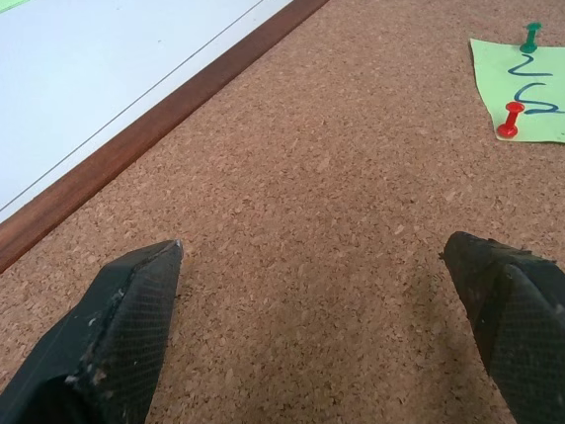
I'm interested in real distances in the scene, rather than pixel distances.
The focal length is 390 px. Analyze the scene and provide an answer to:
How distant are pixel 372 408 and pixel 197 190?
9.8 centimetres

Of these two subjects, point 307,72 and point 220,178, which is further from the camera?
point 307,72

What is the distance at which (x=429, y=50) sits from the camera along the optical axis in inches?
7.95

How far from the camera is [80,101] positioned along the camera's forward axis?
8.50 inches

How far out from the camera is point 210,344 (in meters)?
0.11

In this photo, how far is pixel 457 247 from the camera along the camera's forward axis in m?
0.10

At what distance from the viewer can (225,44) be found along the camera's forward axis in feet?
0.80

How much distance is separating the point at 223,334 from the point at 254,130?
91 millimetres

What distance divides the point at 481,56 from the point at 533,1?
0.247 ft

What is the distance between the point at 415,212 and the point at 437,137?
42 millimetres

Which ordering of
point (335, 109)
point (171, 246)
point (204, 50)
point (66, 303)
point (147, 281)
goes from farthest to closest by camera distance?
point (204, 50)
point (335, 109)
point (66, 303)
point (171, 246)
point (147, 281)

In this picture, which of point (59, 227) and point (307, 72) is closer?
point (59, 227)

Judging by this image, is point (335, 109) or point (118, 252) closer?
point (118, 252)

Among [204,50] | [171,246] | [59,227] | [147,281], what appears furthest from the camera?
[204,50]

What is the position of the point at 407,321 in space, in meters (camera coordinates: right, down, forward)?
(0.037, 0.033, 0.114)

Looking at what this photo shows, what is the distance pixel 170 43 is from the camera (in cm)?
24.9

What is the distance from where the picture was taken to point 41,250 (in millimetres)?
140

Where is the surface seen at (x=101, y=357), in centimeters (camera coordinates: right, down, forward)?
(-2.9, 2.3, 6.0)

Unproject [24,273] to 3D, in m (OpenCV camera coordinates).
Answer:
(-0.090, 0.021, 0.134)

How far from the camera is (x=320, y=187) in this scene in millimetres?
148

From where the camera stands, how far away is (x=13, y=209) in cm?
16.9

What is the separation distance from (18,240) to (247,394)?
0.10 metres

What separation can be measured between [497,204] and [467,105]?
0.06 meters
